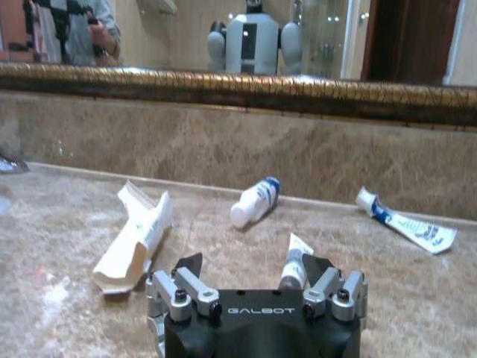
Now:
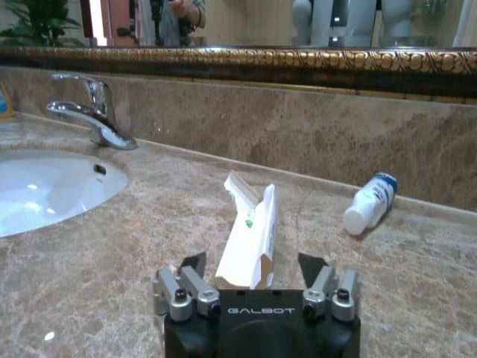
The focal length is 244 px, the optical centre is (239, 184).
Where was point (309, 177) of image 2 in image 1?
[212, 188]
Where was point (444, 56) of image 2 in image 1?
[304, 83]
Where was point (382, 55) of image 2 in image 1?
[262, 80]
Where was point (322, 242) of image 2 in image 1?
[211, 236]
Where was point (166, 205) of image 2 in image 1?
[55, 222]
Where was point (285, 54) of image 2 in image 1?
[184, 76]
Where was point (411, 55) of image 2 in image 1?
[282, 81]
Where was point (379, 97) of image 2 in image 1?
[264, 114]
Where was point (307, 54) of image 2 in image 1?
[203, 77]
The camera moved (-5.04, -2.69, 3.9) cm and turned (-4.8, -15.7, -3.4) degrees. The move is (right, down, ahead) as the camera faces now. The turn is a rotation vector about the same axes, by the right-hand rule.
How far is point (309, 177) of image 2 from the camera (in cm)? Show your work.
In image 1: (212, 188)
Lens distortion: small
With the camera's turn undone = (212, 188) rotated by (4.8, 15.7, 3.4) degrees = (280, 168)
Shift in x = 280 - 309 = -29 px
Pixels from centre = 280 - 239 = 41 px
Depth = (focal length * move right - pixels from centre * move ahead) / shift = (244 * (-5.04) - 41 * 3.9) / (-29) = (-1229.76 - 159.9) / (-29) = -1389.66 / (-29) = 47.9 cm
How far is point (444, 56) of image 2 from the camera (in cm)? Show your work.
In image 1: (304, 83)
Lens distortion: small, but non-square pixels can throw off triangulation
Estimated depth: about 34.8 cm
